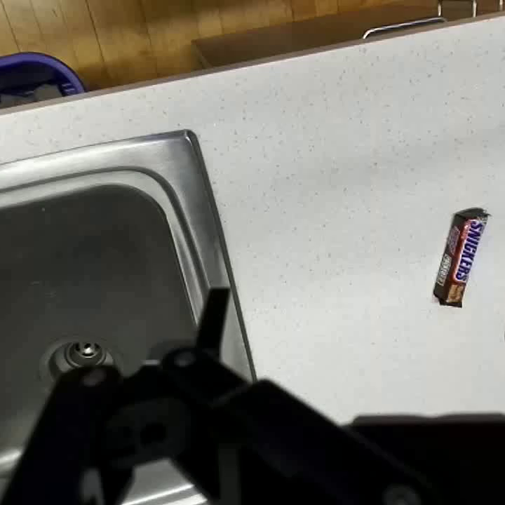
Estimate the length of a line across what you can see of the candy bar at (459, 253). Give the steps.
Actual span ≈ 12.0 cm
Opposite edges: (444, 304), (473, 208)
Span in pixels = √((473 - 444)² + (304 - 208)²) = 100 px
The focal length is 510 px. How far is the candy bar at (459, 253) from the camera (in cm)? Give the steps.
Distance from the camera = focal length × actual span / span in pixels = 510 × 12.0 / 100 = 61.2 cm
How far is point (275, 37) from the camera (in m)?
1.169
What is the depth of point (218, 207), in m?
0.507
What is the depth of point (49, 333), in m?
0.672
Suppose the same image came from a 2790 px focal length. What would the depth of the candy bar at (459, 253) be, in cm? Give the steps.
Distance from the camera = focal length × actual span / span in pixels = 2790 × 12.0 / 100 = 334.8 cm
